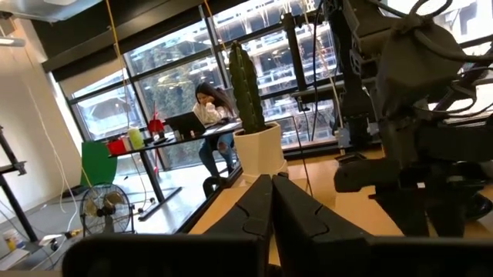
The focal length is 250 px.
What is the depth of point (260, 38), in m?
3.16
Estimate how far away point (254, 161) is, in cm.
65.6
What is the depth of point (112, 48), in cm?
352.7
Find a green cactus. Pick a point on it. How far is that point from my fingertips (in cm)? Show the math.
Where the fingertips would meet: pixel (271, 184), depth: about 11.0 cm
Green cactus: pixel (242, 69), depth: about 62.1 cm
Forward = object depth - fingertip depth = 62.1 - 11.0 = 51.1 cm
Right of the fingertips: about -2.6 cm
Down from the fingertips: about -19.7 cm
Straight-line distance = sqrt(forward^2 + right^2 + down^2) = sqrt(51.1^2 + (-2.6)^2 + (-19.7)^2) = 54.8 cm
